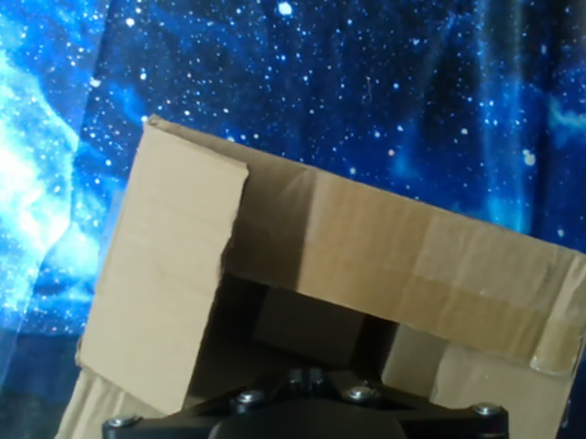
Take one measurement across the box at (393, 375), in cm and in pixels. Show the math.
Actual size ~ 21.0 cm
Edges: (99, 283), (556, 426)
Size in pixels = sqrt((556 - 99)**2 + (426 - 283)**2) = 479 px
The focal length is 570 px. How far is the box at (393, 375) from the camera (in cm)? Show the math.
Distance from the camera = focal length * actual size / size in pixels = 570 * 21.0 / 479 = 25.0 cm
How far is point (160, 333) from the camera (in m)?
0.227
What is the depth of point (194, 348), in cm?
21.9
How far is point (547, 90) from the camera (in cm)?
37.9
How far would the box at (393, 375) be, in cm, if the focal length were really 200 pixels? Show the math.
Distance from the camera = focal length * actual size / size in pixels = 200 * 21.0 / 479 = 8.8 cm
